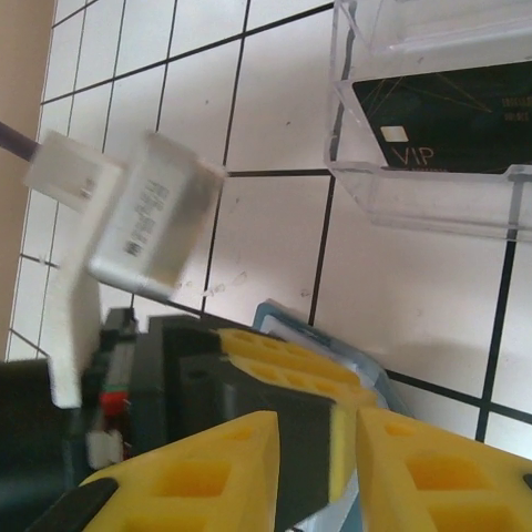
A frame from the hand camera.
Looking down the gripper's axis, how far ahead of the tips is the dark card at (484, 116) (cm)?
9.2 centimeters.
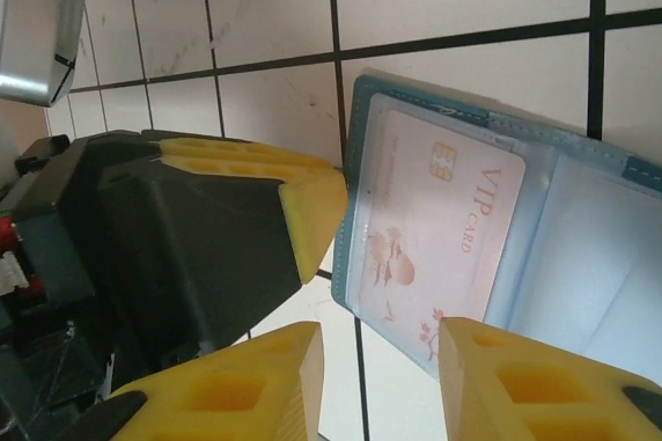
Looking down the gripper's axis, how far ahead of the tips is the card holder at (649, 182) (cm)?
3.5 centimeters.
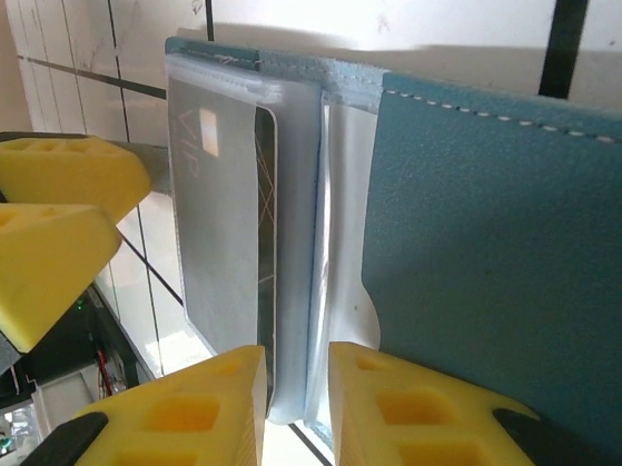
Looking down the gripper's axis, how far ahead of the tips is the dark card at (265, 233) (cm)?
1.6 centimeters.
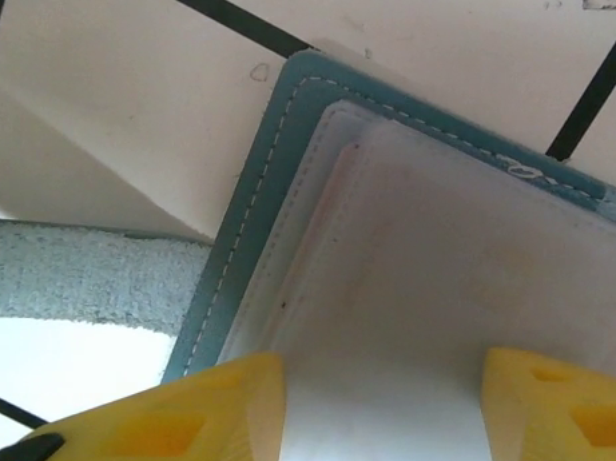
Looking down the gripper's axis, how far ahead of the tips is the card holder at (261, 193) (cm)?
1.7 centimeters.
